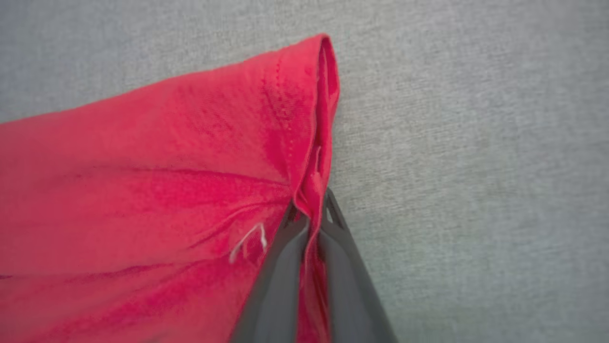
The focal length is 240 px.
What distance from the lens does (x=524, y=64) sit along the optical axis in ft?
0.34

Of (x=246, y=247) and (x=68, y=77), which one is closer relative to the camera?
(x=246, y=247)

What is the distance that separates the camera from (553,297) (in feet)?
0.31

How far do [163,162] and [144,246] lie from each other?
0.143 ft

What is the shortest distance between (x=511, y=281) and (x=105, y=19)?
0.26 m

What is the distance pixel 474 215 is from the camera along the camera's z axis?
0.328ft

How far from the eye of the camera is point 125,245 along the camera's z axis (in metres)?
0.12

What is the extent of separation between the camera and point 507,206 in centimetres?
9.8

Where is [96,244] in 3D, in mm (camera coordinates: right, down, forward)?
(-109, 38, 119)

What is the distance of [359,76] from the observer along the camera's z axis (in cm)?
11.1

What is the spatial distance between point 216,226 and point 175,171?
35 mm

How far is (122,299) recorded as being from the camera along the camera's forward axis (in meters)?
0.12

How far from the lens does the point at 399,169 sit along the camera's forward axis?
0.10m

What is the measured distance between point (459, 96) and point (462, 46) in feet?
0.08

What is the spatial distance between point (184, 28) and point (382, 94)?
114 mm

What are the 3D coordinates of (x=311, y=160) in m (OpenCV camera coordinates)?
(0.003, -0.004, 0.097)

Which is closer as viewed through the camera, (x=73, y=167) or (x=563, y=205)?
(x=563, y=205)

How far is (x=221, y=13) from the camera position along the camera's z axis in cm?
12.6

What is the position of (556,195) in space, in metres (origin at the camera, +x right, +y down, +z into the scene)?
(0.110, 0.011, 0.096)

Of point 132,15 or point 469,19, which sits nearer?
point 469,19

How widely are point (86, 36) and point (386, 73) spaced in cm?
18.1
